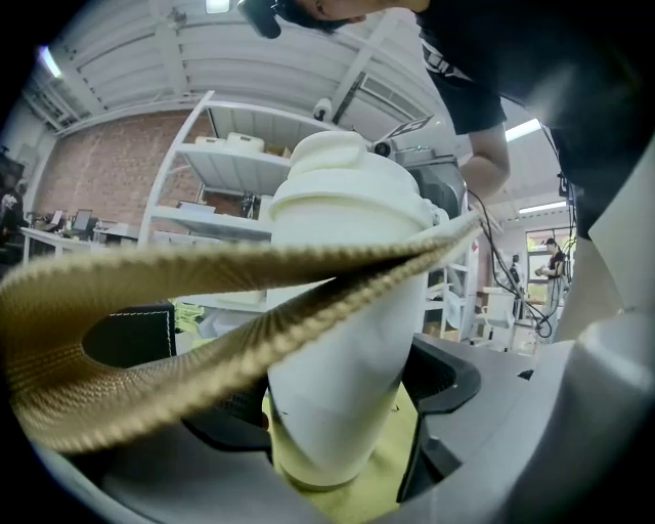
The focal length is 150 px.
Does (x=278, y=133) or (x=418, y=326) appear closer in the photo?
(x=278, y=133)

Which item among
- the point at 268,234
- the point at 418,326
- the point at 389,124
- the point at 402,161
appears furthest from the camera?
the point at 389,124

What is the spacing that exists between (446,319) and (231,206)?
2.372m

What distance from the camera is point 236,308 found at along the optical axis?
2.224 feet

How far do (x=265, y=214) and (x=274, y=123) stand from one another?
78.4 cm

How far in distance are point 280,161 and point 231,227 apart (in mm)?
482

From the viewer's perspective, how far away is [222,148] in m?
0.676

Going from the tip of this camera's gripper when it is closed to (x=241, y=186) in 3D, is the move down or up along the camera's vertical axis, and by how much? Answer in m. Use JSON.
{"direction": "up", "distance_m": 0.689}

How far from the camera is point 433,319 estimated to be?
1515 millimetres

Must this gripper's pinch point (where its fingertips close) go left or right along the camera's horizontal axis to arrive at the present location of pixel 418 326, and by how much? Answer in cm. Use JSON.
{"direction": "right", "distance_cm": 72.8}

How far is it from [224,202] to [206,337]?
117.6cm

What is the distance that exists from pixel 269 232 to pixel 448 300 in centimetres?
170.4

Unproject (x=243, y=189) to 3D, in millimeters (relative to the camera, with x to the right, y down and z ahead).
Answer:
(-799, -638, 1201)

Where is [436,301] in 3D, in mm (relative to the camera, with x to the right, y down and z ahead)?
(1136, 443, 1489)

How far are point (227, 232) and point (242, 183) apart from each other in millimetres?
496

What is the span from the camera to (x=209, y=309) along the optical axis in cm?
73.3

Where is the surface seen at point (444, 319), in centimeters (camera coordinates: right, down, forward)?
(105.3, 55.4, 122.4)

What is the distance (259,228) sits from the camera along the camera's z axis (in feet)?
2.501

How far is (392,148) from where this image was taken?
13.3cm

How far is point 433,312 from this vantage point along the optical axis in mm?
1541

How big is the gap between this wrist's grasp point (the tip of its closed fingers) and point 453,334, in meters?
1.867

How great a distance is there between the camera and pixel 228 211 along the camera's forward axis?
1.244m

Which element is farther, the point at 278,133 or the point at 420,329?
the point at 420,329

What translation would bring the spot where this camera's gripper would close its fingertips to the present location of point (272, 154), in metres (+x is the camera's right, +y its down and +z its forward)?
(-0.425, -0.801, 0.806)

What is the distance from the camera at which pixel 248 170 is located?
88.4cm

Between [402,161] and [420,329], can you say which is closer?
[402,161]

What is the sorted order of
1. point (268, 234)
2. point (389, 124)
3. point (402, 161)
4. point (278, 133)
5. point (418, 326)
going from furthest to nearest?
point (389, 124) > point (418, 326) > point (278, 133) > point (268, 234) > point (402, 161)
